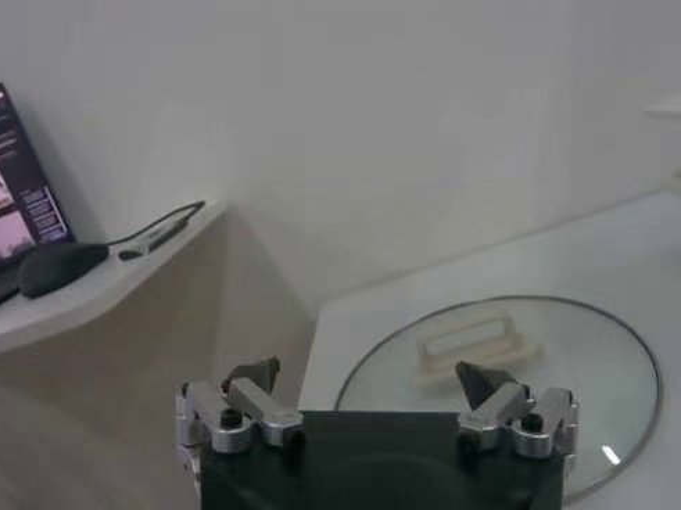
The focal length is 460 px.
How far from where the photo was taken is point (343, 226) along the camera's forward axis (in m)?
0.672

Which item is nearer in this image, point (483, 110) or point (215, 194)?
point (483, 110)

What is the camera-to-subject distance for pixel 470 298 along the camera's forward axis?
21.77 inches

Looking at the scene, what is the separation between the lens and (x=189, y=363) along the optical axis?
77.0 cm

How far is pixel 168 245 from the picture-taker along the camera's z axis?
48.0 centimetres

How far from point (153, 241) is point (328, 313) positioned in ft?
0.922

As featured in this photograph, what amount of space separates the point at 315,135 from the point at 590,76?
0.364 metres

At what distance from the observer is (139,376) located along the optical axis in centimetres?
78.5

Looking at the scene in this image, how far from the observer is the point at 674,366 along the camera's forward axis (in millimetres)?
348

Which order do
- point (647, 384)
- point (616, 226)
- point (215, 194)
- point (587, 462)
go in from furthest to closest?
1. point (215, 194)
2. point (616, 226)
3. point (647, 384)
4. point (587, 462)

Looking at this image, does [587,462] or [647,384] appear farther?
[647,384]

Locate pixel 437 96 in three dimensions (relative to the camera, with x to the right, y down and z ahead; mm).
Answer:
(128, -209, 599)

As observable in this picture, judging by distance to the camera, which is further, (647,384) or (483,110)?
(483,110)

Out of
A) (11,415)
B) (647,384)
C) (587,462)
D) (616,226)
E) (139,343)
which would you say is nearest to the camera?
(587,462)

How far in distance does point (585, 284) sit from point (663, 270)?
74mm

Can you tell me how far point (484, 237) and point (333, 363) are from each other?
0.955ft

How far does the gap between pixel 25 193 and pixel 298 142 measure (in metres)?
0.393

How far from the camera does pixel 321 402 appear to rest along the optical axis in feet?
1.585

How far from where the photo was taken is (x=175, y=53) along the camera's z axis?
60.9 centimetres

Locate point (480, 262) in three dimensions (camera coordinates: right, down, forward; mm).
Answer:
(194, 10, 627)

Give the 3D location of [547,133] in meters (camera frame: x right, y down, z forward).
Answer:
(0.277, -0.162, 0.602)

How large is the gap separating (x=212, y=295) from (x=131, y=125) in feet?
0.904

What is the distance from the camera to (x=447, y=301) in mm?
568
